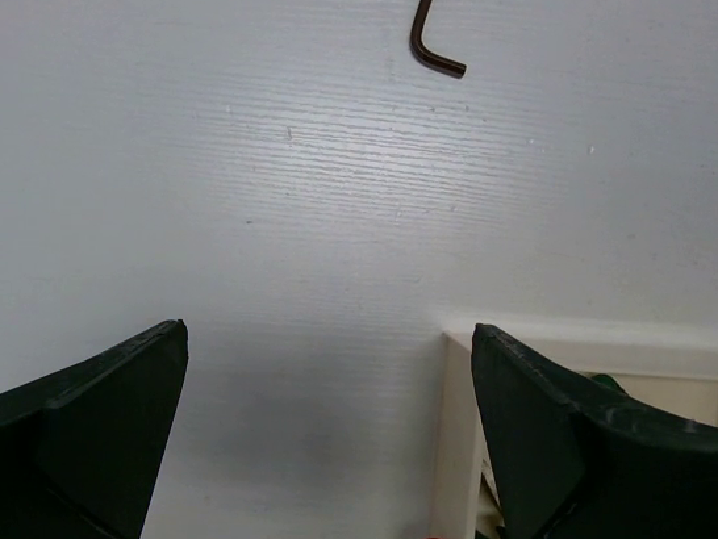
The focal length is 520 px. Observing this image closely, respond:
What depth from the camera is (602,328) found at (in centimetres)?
29.6

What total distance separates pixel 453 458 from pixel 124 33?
0.918ft

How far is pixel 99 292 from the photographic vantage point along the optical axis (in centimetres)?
27.5

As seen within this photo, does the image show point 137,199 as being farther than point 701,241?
No

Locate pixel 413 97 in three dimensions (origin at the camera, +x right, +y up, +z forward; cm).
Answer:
(3.0, 9.3, 28.2)

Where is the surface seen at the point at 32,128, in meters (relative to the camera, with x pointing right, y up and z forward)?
(-0.174, 0.075, 0.269)

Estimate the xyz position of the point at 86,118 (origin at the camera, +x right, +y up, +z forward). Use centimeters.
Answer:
(-14.6, 8.0, 27.1)

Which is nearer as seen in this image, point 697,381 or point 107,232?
point 107,232

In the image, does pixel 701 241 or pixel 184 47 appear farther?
pixel 701 241

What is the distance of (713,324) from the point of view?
0.301 meters

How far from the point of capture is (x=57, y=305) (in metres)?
0.274

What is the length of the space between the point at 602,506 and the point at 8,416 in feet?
0.295

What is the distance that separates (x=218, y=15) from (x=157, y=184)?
0.315ft

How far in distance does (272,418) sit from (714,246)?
0.886ft

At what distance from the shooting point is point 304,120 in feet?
0.914

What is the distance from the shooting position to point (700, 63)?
0.293m

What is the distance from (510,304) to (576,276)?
0.041 metres

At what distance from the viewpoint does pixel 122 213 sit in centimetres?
27.4

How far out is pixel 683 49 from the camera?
292 millimetres

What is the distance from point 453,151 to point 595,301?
11.7cm

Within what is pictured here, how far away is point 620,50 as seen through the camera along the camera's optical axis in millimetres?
289
